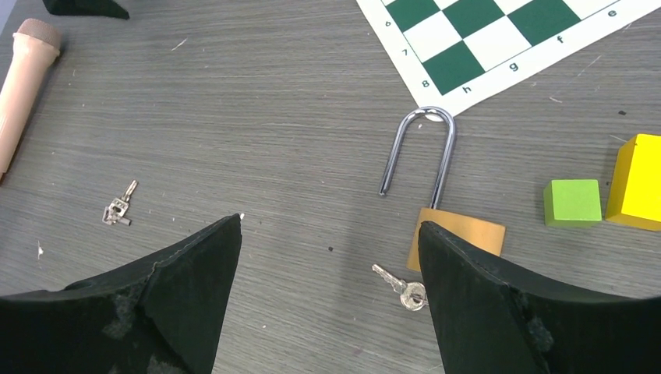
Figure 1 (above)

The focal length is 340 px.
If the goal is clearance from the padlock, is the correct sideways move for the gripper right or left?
left
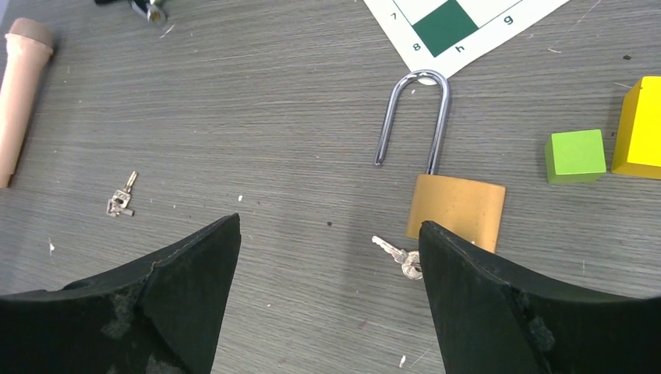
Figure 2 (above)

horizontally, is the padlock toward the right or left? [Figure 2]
right
